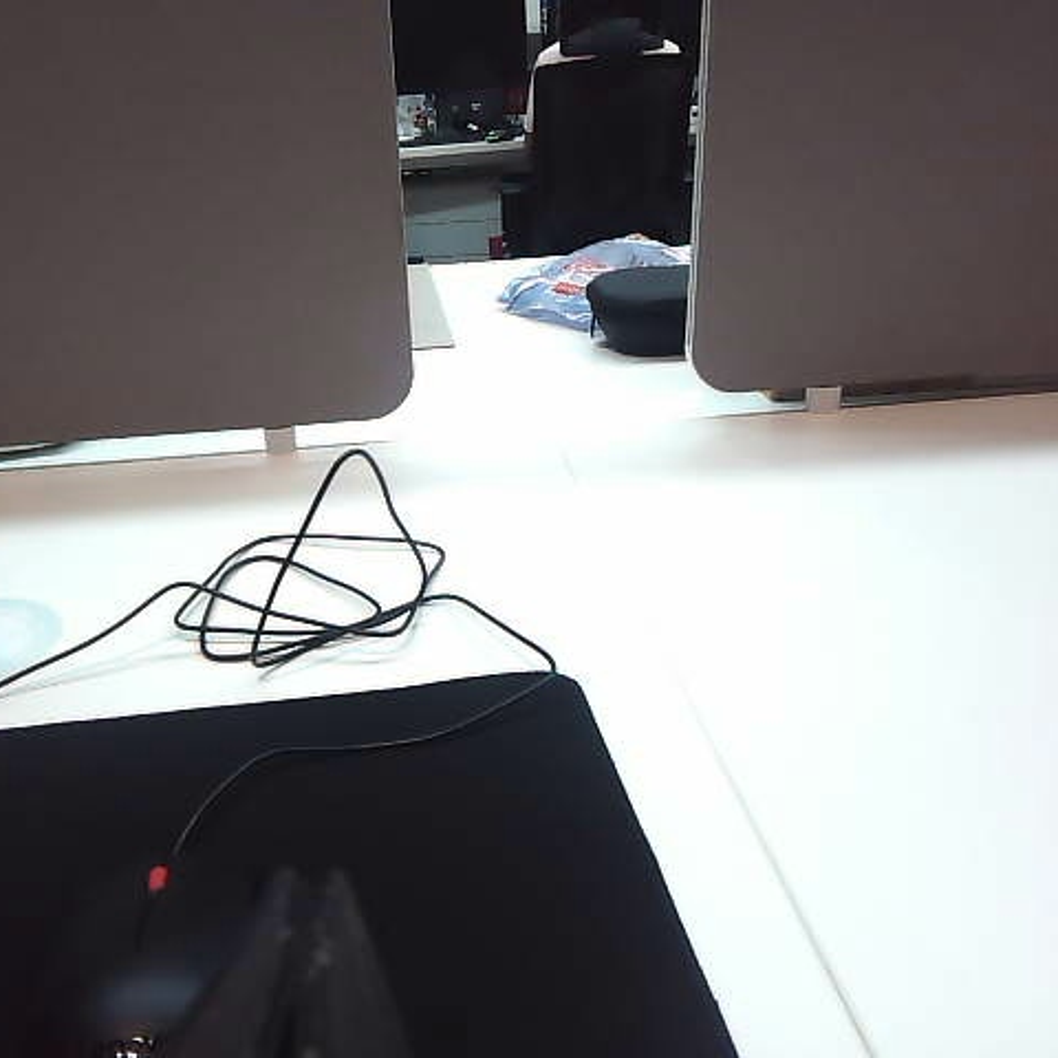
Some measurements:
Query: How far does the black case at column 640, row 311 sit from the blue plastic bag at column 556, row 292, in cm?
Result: 20.4 centimetres
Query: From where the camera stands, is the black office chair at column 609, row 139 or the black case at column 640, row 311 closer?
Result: the black case
